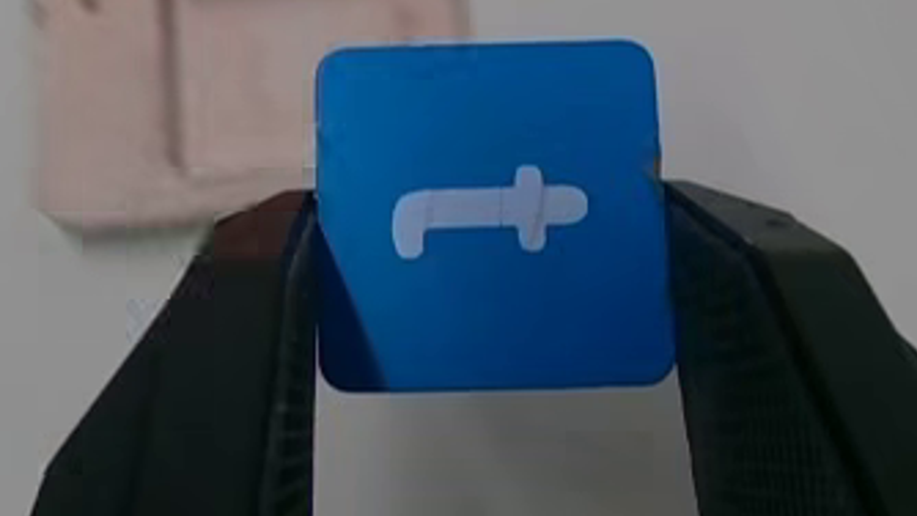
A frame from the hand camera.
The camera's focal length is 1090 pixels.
7.1 cm of clearance, enough for the blue tile located at column 490, row 198? Answer yes or no.
Yes.

I want to know how far the blue tile located at column 490, row 198 is from the camera.
Approximately 9.5 cm.

